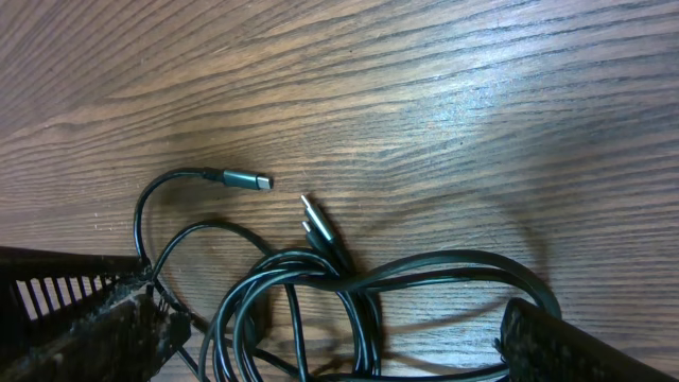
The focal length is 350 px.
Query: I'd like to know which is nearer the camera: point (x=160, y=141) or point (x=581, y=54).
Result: point (x=581, y=54)
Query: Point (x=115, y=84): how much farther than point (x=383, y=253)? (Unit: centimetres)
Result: 6.5
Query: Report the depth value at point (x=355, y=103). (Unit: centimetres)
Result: 16.9
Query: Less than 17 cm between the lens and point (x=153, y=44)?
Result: no
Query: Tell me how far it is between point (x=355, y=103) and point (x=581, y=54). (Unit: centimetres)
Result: 9.2
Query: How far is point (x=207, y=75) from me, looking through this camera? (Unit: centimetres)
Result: 20.5
